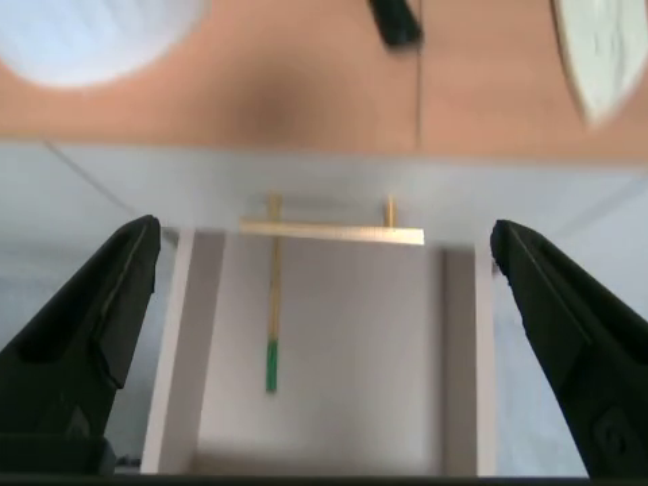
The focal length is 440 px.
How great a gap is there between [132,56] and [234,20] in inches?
2.93

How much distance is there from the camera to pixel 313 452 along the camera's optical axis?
22.49 inches

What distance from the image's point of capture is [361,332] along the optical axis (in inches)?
23.82

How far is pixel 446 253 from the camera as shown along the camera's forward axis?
621mm

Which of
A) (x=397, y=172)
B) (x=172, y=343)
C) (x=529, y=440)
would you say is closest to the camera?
(x=397, y=172)

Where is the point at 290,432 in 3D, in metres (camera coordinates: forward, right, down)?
(0.577, -0.044, 0.250)

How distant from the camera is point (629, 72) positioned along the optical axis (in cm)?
26.3

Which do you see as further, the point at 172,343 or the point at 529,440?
the point at 529,440

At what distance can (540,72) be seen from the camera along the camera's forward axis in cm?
26.8

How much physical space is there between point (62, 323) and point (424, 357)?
22.20 inches

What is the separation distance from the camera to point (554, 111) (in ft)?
0.855

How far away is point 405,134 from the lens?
25.9cm

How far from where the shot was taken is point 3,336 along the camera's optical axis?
41.07 inches

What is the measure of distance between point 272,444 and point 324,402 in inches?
3.45

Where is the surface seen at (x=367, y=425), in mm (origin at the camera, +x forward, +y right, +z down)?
(577, 56, 238)

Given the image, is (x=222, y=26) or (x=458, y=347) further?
(x=458, y=347)

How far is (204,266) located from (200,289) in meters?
0.031

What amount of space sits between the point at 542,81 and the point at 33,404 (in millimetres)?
292

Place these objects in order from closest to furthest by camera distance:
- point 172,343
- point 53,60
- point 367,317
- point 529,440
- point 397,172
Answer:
point 53,60
point 397,172
point 172,343
point 367,317
point 529,440

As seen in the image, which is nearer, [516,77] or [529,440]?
[516,77]

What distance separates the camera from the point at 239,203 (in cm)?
40.1

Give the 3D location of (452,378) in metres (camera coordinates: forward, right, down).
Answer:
(0.554, 0.158, 0.168)

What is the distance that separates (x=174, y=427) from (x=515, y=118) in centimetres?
45.0
